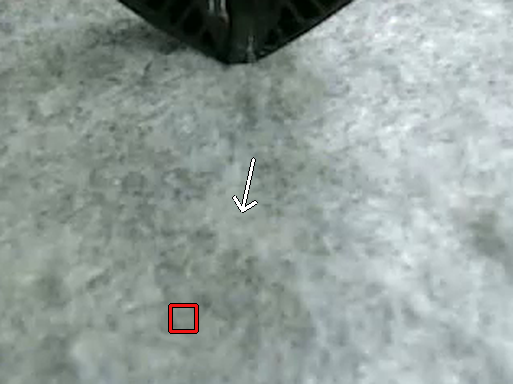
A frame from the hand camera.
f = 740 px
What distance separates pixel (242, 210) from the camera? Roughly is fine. Somewhere near 12 centimeters.
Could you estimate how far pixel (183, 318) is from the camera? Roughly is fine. It's roughly 11 centimeters from the lens.
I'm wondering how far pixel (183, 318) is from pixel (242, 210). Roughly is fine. Around 2 centimeters.
